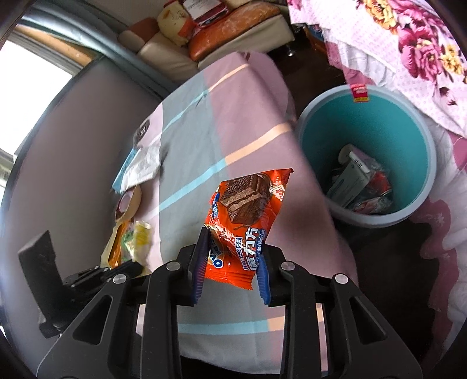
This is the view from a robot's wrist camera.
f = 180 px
Work out which of the orange snack wrapper and the teal plastic bin is closer to the camera.
Options: the orange snack wrapper | the teal plastic bin
the orange snack wrapper
How long is the orange snack wrapper physically?
Options: 16.4 centimetres | 32.7 centimetres | 65.3 centimetres | 8.2 centimetres
8.2 centimetres
What's the distance to the sofa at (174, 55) from the camera position?
Options: 180.1 centimetres | 391.7 centimetres | 82.8 centimetres
82.8 centimetres
